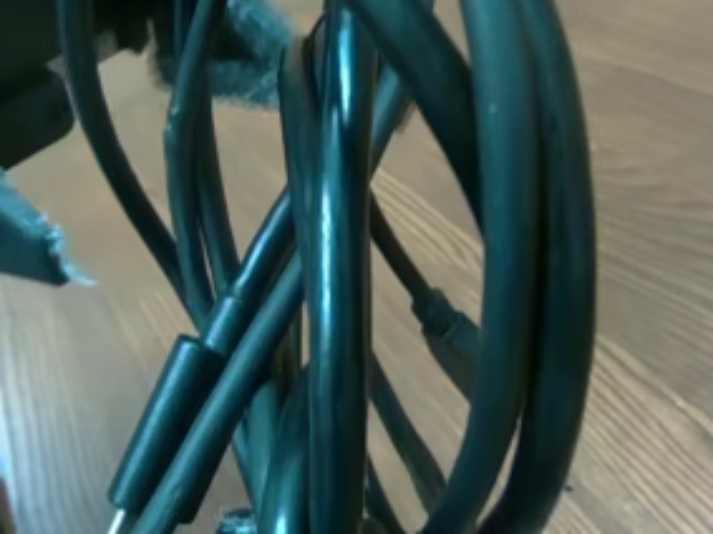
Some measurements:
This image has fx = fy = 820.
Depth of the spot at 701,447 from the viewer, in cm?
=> About 41.3 cm.
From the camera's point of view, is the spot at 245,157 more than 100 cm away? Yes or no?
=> no
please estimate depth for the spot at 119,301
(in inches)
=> The depth is 25.8 in.
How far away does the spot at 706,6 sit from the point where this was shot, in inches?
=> Around 27.4 in.
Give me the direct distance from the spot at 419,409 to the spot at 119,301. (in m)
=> Roughly 0.291 m.
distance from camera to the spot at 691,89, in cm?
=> 62.1 cm from the camera.
